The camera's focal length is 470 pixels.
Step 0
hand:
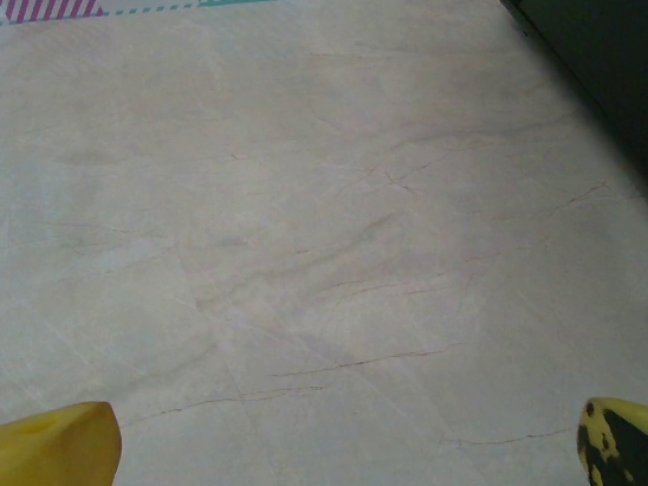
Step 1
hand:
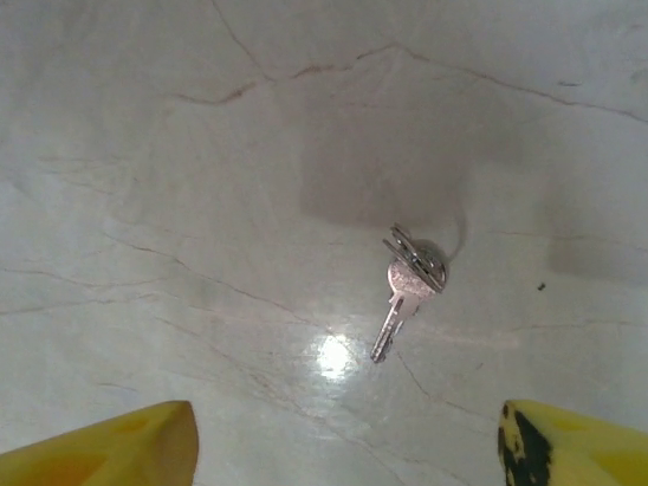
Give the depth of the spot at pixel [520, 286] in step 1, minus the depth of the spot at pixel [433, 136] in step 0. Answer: -125 mm
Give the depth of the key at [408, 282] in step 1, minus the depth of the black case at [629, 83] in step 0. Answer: -66 mm
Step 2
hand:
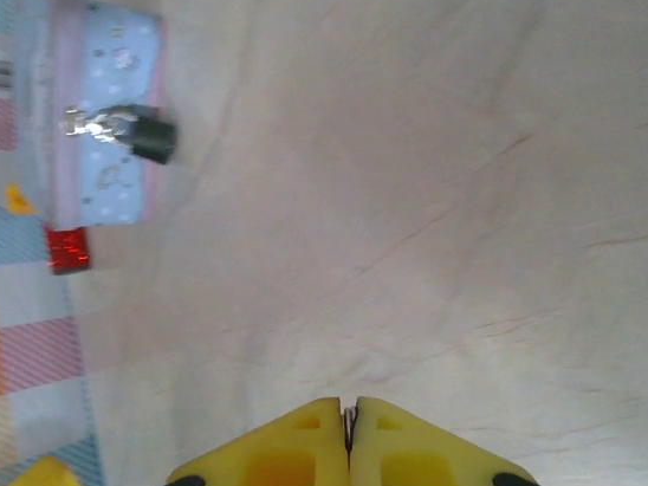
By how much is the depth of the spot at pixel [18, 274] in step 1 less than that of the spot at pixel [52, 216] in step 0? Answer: 65 mm
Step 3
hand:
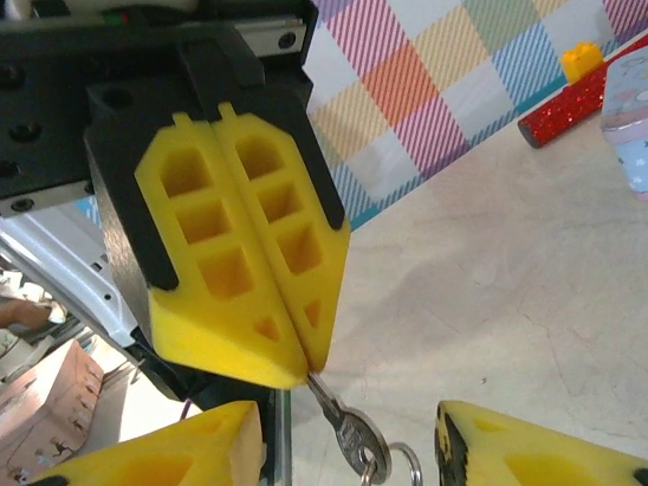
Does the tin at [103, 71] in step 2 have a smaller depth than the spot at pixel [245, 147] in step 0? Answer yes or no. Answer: no
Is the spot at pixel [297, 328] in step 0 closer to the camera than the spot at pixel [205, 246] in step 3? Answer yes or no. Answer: no
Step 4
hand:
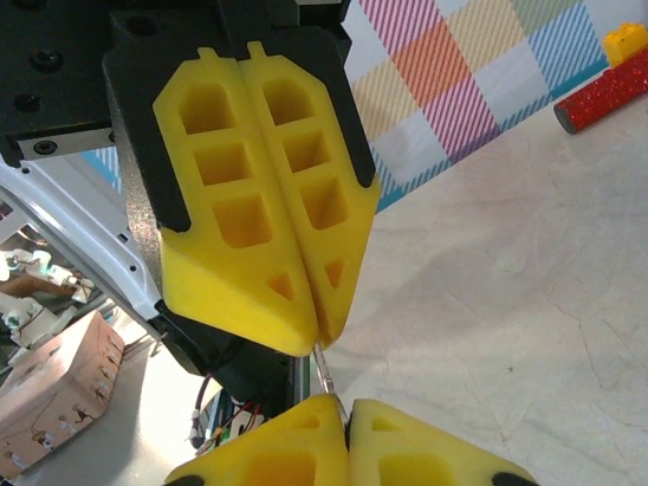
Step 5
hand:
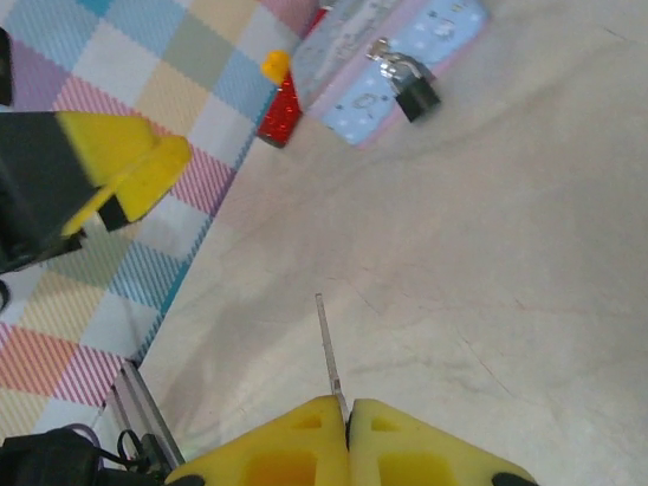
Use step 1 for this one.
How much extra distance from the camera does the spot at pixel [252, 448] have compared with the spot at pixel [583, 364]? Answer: roughly 41 mm
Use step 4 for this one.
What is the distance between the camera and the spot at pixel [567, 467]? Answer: roughly 250 mm
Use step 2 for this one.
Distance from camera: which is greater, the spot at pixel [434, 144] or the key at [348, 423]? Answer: the spot at pixel [434, 144]
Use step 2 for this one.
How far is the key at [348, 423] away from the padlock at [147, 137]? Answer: roughly 323 mm
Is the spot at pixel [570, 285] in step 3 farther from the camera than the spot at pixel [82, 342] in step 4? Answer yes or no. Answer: no
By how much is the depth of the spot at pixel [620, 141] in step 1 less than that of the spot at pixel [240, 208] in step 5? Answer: 535 mm
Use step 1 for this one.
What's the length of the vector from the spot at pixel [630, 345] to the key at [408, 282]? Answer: roughly 61 mm
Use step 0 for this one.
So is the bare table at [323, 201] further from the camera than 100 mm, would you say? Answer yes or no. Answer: yes
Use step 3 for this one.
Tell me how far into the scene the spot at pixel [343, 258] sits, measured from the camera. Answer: roughly 113 mm
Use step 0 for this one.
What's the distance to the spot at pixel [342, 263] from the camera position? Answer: roughly 200 mm
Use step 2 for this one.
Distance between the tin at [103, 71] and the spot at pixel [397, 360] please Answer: roughly 294 mm
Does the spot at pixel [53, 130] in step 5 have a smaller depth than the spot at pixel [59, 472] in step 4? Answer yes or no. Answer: yes
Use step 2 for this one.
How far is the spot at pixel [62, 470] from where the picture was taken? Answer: roughly 256 mm
